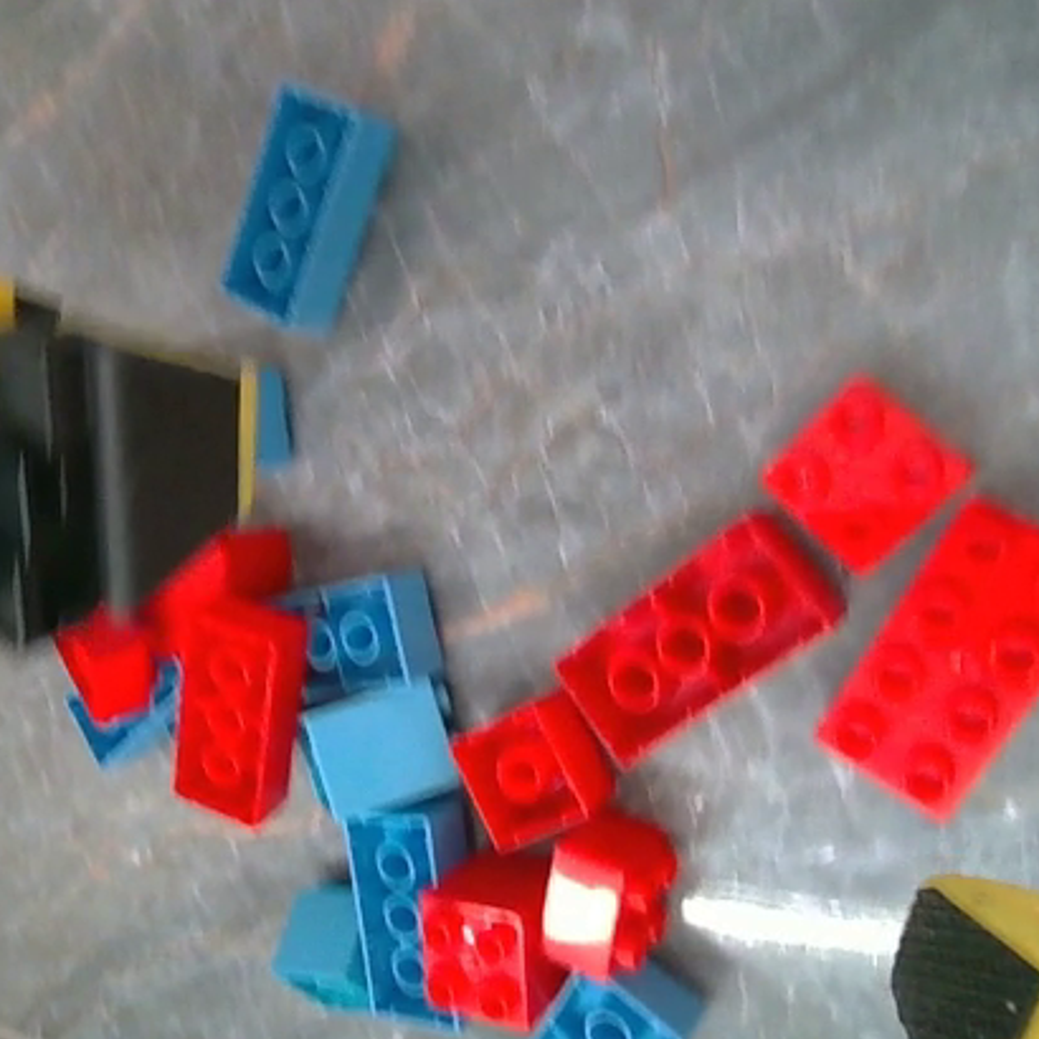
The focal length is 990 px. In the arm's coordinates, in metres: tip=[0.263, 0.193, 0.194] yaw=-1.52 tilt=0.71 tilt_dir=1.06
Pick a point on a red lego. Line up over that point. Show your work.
Red lego: at (1004, 599)
Spot straight below the gripper: (841, 634)
Error right in the image: about 0.035 m
Error up in the image: about 0.014 m
Image right, in the arm's axes = (cos(yaw), sin(yaw)) = (cos(-1.52), sin(-1.52)) = (0.051, -0.999)
Image up, in the arm's axes = (-sin(yaw), cos(yaw)) = (0.999, 0.051)
Move = error right * image right + error up * image up = 0.035 * (0.051, -0.999) + 0.014 * (0.999, 0.051) = (0.016, -0.034) m
Goal = tip + move = (0.263, 0.193) + (0.016, -0.034) = (0.279, 0.159) m
Distance to move = sqrt(0.016^2 + (-0.034)^2) = 0.038 m
Lined up before the move (within 0.02 m)? 0.038 >= 0.02, so no
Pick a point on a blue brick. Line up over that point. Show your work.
Blue brick: at (328, 150)
Spot straight below the gripper: (841, 634)
Error right in the image: about -0.137 m
Error up in the image: about 0.130 m
Image right, in the arm's axes = (cos(yaw), sin(yaw)) = (cos(-1.52), sin(-1.52)) = (0.051, -0.999)
Image up, in the arm's axes = (-sin(yaw), cos(yaw)) = (0.999, 0.051)
Move = error right * image right + error up * image up = -0.137 * (0.051, -0.999) + 0.130 * (0.999, 0.051) = (0.123, 0.143) m
Goal = tip + move = (0.263, 0.193) + (0.123, 0.143) = (0.386, 0.336) m
Distance to move = sqrt(0.123^2 + 0.143^2) = 0.189 m
Lined up before the move (within 0.02 m)? 0.189 >= 0.02, so no
